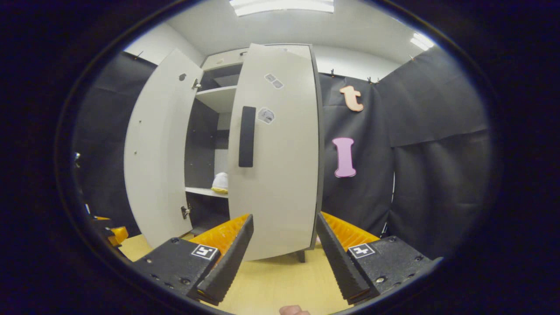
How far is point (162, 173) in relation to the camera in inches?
13.84

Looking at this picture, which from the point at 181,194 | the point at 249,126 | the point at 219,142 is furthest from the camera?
the point at 219,142

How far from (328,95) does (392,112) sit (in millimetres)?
554

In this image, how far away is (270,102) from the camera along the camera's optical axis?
36.0cm

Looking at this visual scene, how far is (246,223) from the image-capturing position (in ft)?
0.411

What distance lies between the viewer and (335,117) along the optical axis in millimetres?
937

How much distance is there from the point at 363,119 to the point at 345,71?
23.76 inches

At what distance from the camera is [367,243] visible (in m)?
0.066

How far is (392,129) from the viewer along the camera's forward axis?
2.689 feet

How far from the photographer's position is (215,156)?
742 millimetres

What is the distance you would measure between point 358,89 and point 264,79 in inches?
39.80

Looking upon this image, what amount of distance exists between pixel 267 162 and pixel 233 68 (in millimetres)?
589

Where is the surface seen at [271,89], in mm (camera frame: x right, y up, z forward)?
(-29, 238, 362)

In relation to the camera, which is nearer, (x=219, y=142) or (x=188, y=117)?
(x=188, y=117)

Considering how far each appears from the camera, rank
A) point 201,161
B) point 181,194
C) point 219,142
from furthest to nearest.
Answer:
point 219,142, point 201,161, point 181,194

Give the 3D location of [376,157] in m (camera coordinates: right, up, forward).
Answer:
(0.704, 0.033, 0.875)

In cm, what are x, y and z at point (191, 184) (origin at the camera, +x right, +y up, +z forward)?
(-39.6, -11.7, 52.4)

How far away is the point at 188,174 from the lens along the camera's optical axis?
50.3 centimetres

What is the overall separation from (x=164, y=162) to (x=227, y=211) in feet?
1.431

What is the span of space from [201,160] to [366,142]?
3.529 feet

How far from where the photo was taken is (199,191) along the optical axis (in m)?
0.466

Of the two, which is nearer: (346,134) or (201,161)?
(201,161)

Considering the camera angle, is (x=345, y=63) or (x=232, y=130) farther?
(x=345, y=63)
